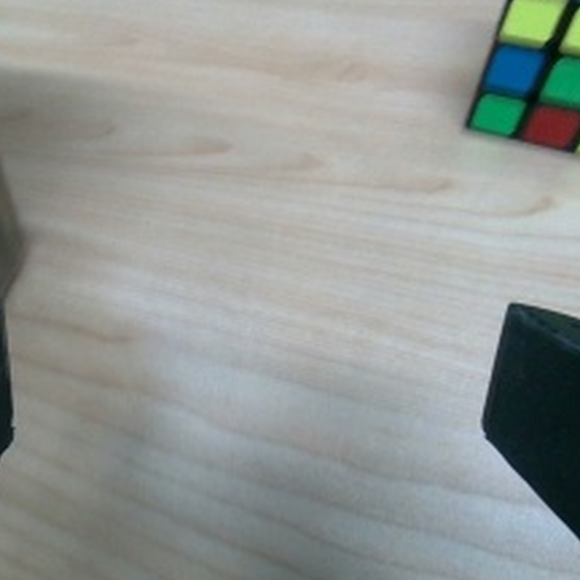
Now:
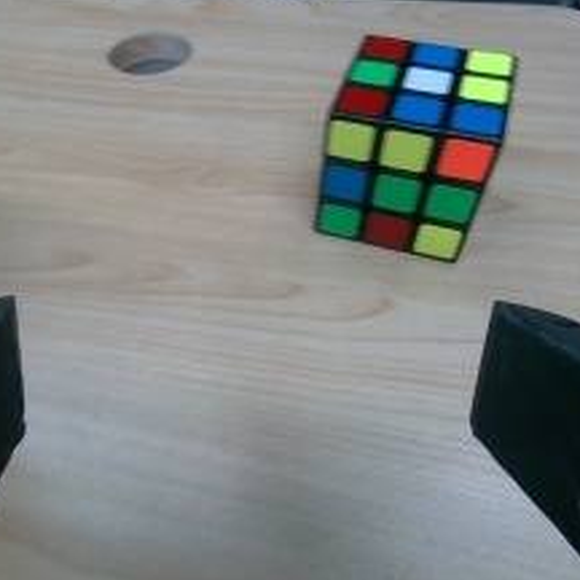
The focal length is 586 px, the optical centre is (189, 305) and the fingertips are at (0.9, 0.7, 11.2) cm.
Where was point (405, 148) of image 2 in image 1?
out of view
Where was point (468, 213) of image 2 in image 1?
out of view
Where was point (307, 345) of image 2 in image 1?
[461, 237]
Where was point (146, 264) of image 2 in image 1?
[286, 153]
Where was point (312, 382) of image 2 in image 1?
[468, 273]
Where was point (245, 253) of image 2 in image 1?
[391, 147]
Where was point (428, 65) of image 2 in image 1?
out of view
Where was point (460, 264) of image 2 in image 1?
out of view
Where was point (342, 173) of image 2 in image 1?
[513, 56]
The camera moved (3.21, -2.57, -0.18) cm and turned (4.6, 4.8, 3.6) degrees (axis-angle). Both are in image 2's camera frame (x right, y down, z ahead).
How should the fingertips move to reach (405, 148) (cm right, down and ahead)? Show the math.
Match in image 1: out of view, so can't triangulate
Estimated depth: about 19.3 cm
Right of the camera = (x - centre x) * depth / focal length = (405 - 189) * 19.3 / 586 = 7.1 cm
Down from the camera = (y - centre y) * depth / focal length = (148 - 305) * 19.3 / 586 = -5.2 cm
Offset = (right, down, depth) - fingertips = (7.1, -5.2, 19.3) - (0.9, 0.7, 11.2) = (6.2, -5.9, 8.1) cm
Between the fingers? no
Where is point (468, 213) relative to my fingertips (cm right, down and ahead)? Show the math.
Match in image 1: out of view, so can't triangulate
Estimated depth: about 20.1 cm
Right of the camera = (x - centre x) * depth / focal length = (468 - 189) * 20.1 / 586 = 9.6 cm
Down from the camera = (y - centre y) * depth / focal length = (213 - 305) * 20.1 / 586 = -3.2 cm
Offset = (right, down, depth) - fingertips = (9.6, -3.2, 20.1) - (0.9, 0.7, 11.2) = (8.7, -3.9, 8.9) cm
Between the fingers? no
